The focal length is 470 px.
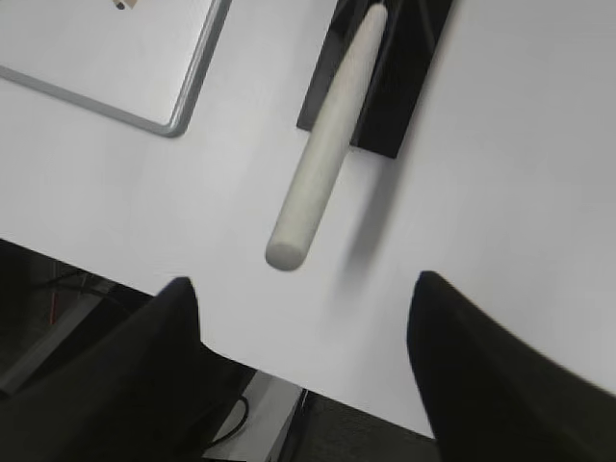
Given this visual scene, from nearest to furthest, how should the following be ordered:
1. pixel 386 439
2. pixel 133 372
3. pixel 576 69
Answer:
pixel 133 372 → pixel 576 69 → pixel 386 439

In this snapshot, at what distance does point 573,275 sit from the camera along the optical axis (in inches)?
13.50

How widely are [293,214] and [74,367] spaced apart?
0.447 feet

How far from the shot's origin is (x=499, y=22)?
0.344 metres

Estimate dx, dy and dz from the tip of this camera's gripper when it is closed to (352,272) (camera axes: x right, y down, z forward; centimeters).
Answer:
(3.4, 2.0, 23.6)

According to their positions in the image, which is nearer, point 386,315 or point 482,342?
point 482,342

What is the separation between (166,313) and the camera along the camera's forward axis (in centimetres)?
9.6

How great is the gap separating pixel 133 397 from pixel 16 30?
39.5cm

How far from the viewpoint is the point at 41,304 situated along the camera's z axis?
1266mm

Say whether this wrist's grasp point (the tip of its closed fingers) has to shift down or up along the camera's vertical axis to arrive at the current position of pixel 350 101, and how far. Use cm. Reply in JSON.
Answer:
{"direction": "up", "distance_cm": 7.6}

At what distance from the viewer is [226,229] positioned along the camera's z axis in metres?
0.365

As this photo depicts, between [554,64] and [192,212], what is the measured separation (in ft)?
0.944

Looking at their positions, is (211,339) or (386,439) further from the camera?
(386,439)

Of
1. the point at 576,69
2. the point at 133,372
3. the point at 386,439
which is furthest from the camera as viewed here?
the point at 386,439

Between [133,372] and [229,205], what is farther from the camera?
[229,205]

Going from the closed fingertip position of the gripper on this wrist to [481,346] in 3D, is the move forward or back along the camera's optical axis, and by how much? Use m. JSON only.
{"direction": "back", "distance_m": 0.037}

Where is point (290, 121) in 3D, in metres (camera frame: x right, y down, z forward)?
(-0.015, -0.070, 0.360)

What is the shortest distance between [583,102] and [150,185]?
12.84 inches

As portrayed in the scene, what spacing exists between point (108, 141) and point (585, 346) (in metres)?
0.388

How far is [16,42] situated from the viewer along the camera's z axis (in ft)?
1.223

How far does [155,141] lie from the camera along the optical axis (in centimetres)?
36.9

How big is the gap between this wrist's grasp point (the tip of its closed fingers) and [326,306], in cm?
24.3

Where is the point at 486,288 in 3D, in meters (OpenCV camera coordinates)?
(0.130, 0.055, 0.348)

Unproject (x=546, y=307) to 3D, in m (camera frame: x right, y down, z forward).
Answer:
(0.171, 0.068, 0.345)

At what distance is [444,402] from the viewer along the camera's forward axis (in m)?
0.098

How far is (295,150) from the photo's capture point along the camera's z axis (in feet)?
1.178

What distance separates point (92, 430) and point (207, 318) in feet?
1.027
